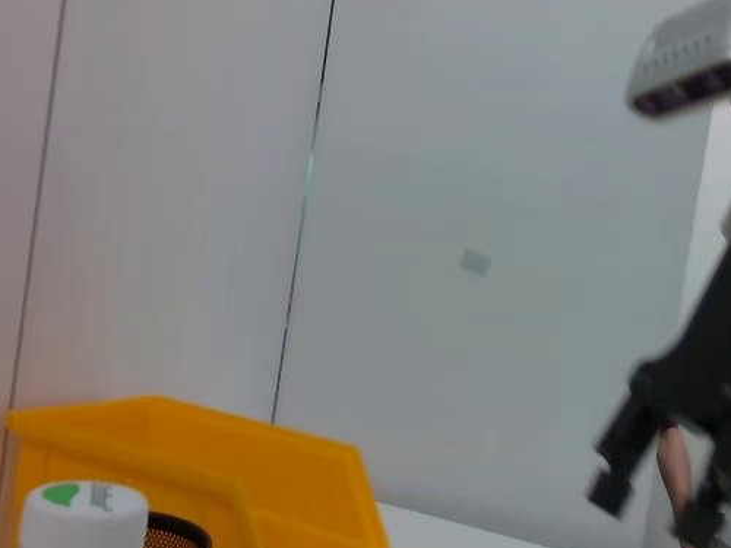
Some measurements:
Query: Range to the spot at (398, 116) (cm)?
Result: Roughly 95.3 centimeters.
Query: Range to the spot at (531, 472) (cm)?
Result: Roughly 89.4 centimeters.
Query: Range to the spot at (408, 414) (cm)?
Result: Roughly 93.5 centimeters.
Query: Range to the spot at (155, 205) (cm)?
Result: Roughly 71.9 centimeters.
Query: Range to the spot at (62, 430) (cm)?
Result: Roughly 51.7 centimeters.
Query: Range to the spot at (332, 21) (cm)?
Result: Roughly 97.9 centimeters.
